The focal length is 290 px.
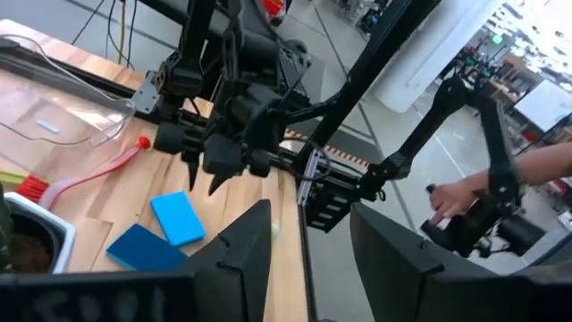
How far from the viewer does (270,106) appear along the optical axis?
37.5cm

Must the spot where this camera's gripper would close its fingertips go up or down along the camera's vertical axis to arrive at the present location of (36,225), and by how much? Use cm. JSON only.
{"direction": "down", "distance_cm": 4.7}

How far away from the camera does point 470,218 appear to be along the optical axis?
0.592 m

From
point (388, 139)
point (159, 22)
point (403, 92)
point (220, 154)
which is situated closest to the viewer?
point (220, 154)

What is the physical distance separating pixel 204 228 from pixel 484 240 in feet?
1.838

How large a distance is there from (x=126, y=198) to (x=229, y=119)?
0.837 ft

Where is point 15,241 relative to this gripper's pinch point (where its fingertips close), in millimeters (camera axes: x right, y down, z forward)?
(-282, 58, 176)

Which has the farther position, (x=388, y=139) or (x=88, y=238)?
(x=388, y=139)

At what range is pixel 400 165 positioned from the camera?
809 mm

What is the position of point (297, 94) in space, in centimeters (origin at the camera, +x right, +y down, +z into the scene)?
(2.8, -22.8, 95.4)

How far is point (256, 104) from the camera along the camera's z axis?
37.6cm

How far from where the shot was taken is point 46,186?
44.6cm

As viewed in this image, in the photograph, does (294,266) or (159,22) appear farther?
(159,22)

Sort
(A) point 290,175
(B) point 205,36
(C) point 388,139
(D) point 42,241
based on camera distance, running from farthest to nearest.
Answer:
(C) point 388,139, (A) point 290,175, (B) point 205,36, (D) point 42,241

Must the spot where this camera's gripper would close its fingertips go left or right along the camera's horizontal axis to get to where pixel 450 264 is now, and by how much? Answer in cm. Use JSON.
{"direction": "right", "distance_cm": 2.5}

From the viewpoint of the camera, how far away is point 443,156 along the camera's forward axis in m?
4.001

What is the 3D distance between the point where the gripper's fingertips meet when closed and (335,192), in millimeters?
777

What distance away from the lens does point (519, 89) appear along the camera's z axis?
4.019m

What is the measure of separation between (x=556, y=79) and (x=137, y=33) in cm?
496.8

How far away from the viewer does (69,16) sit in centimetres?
222.9

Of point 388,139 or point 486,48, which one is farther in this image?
point 486,48

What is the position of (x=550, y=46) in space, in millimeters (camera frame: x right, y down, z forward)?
(3452, -1534, 3773)

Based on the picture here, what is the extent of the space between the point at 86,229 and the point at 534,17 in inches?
211.38

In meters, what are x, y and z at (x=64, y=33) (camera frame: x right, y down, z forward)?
(-1.618, -0.941, 2.070)

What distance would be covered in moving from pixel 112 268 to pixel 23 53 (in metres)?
0.515

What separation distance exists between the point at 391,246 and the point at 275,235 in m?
0.557

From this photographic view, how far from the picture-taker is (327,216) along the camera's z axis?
0.929 m
